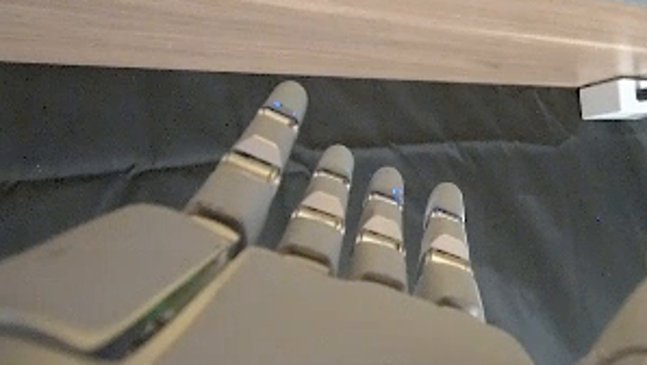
Judging by depth only, is pixel (459,144) nearer to the viewer than pixel (124,129)? Write 1 for yes and 0 for no. 0
Please report the distance between the lens and pixel (9,185). 16.1 inches
Give me the depth of pixel (170,101). 17.7 inches
Roughly how far is pixel (59,59) from pixel (9,185) in the actual scene? 3.7 inches
From this vantage point, how far off is pixel (127,109)? 17.2 inches
Checking: how far is pixel (59,59) from my camera right now? 15.8 inches
Judging from the image, how far is pixel (493,179) from pixel (170,101)? 14.5 inches
